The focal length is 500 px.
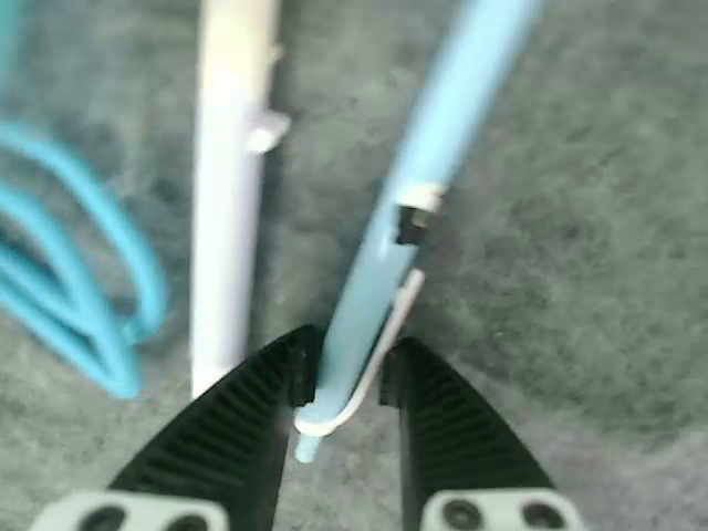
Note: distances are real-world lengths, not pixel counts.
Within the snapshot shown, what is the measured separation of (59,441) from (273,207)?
0.298ft

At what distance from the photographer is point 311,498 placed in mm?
139

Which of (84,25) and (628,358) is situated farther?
(628,358)

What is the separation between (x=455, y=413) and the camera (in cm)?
9.8

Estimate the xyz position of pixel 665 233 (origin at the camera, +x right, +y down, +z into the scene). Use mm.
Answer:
(65, -7, 108)

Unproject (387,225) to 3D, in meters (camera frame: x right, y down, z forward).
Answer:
(0.005, -0.009, 0.105)

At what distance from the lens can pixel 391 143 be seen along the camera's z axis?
0.10 metres

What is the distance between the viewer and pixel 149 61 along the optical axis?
9.9 centimetres

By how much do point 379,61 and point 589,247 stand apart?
0.196 feet

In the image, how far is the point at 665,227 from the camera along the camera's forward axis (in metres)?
0.11

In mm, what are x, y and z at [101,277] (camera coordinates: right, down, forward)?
(-61, 3, 116)

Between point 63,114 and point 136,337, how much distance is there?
0.05m

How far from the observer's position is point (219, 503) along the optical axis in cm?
7.7

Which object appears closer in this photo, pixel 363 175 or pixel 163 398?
pixel 363 175

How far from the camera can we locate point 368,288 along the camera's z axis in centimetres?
11.0

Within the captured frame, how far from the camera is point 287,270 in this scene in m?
0.11

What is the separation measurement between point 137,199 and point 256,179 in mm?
28

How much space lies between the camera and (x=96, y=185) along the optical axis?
0.343 ft

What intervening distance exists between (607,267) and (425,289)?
4.1 centimetres

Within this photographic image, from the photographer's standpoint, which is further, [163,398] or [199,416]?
[163,398]
